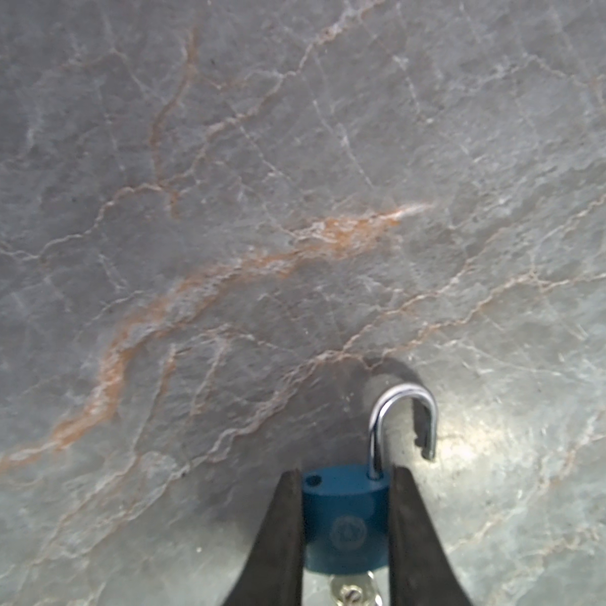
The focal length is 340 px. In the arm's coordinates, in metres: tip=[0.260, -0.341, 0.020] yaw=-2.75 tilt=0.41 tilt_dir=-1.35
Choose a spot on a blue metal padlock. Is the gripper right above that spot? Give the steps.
Blue metal padlock: pixel (346, 524)
Where the gripper would land: (335, 495)
Error right in the picture ≈ 0.001 m
Error up in the picture ≈ -0.002 m
Picture right, in the arm's axes = (cos(yaw), sin(yaw)) = (cos(-2.75), sin(-2.75)) = (-0.924, -0.382)
Picture up, in the arm's axes = (-sin(yaw), cos(yaw)) = (0.382, -0.924)
Move = error right · picture right + error up · picture up = 0.001 · (-0.924, -0.382) + (-0.002) · (0.382, -0.924) = (-0.002, 0.001) m
Target = tip + move = (0.260, -0.341) + (-0.002, 0.001) = (0.258, -0.340) m
Distance to move = √((-0.002)² + 0.001²) = 0.002 m
Lined up (within 0.02 m)? 0.002 < 0.02, so yes
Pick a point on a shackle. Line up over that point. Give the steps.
Shackle: pixel (403, 414)
Where the gripper would land: (335, 495)
Error right in the picture ≈ 0.022 m
Error up in the picture ≈ 0.018 m
Picture right, in the arm's axes = (cos(yaw), sin(yaw)) = (cos(-2.75), sin(-2.75)) = (-0.924, -0.382)
Picture up, in the arm's axes = (-sin(yaw), cos(yaw)) = (0.382, -0.924)
Move = error right · picture right + error up · picture up = 0.022 · (-0.924, -0.382) + 0.018 · (0.382, -0.924) = (-0.013, -0.025) m
Target = tip + move = (0.260, -0.341) + (-0.013, -0.025) = (0.247, -0.366) m
Distance to move = √((-0.013)² + (-0.025)²) = 0.028 m
Lined up before moving (within 0.02 m)? 0.028 ≥ 0.02, so no
